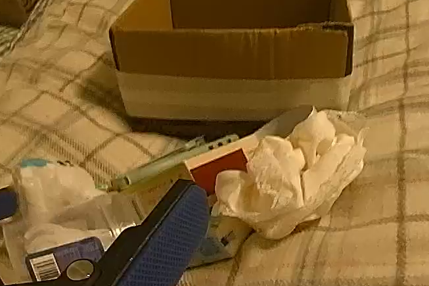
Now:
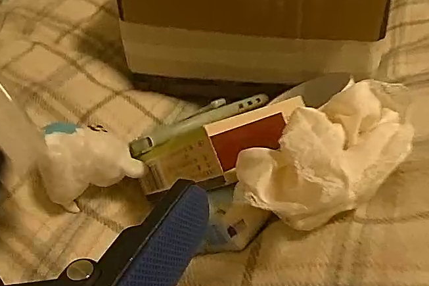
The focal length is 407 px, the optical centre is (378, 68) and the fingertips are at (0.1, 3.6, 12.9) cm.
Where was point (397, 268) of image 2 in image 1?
[350, 265]
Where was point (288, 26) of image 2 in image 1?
[263, 69]
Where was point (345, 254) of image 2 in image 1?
[308, 256]
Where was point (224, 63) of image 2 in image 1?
[209, 104]
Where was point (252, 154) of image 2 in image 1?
[226, 176]
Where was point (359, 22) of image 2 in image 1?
[323, 62]
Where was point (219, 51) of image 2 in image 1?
[204, 94]
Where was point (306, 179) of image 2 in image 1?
[264, 192]
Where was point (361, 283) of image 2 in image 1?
[320, 278]
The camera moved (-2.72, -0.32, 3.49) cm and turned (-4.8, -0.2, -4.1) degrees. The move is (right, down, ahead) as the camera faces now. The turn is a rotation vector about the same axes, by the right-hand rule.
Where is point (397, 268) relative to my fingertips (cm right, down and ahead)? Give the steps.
Match in image 1: (350, 265)
Lens distortion: too large to triangulate
Estimated depth ~ 15.2 cm
Right of the camera ~ 0.8 cm
Down from the camera ~ 8.2 cm
Offset = (right, down, depth) - fingertips = (0.8, 8.2, 15.2) - (0.1, 3.6, 12.9) = (0.7, 4.6, 2.3) cm
If I closed now, would that point be between the fingertips? no
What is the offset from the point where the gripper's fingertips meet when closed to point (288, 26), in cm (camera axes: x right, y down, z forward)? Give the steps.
Match in image 1: (263, 69)
Lens distortion: too large to triangulate
Estimated depth ~ 29.5 cm
Right of the camera ~ -6.7 cm
Down from the camera ~ -3.1 cm
Offset = (right, down, depth) - fingertips = (-6.7, -3.1, 29.5) - (0.1, 3.6, 12.9) = (-6.8, -6.7, 16.6) cm
If I closed now, would that point be between the fingertips? no
